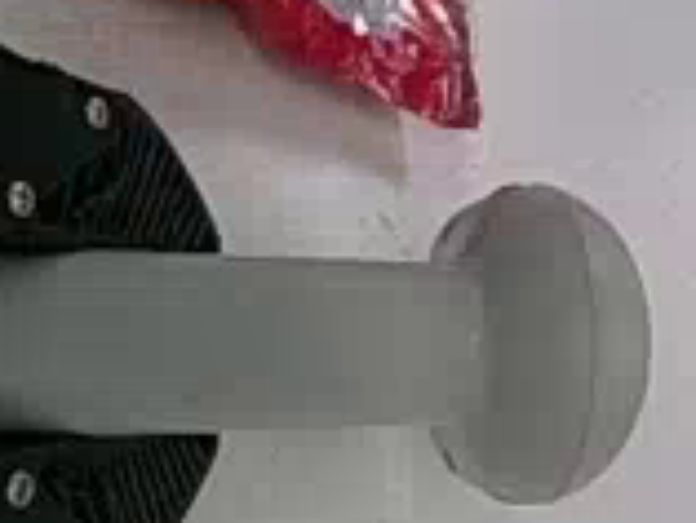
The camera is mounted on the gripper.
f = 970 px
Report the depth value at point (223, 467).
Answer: about 23.9 cm
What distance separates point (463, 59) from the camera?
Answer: about 30.4 cm
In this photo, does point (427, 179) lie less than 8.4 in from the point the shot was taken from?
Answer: no
